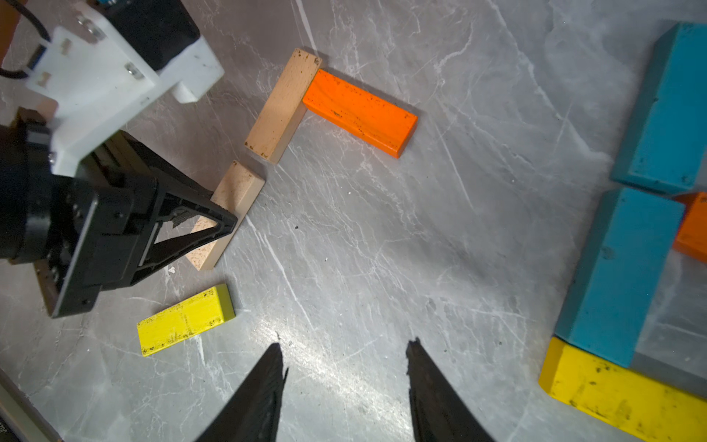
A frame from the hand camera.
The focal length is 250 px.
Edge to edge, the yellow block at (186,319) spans 3 centimeters.
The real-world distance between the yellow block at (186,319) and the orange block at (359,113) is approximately 22 centimeters.
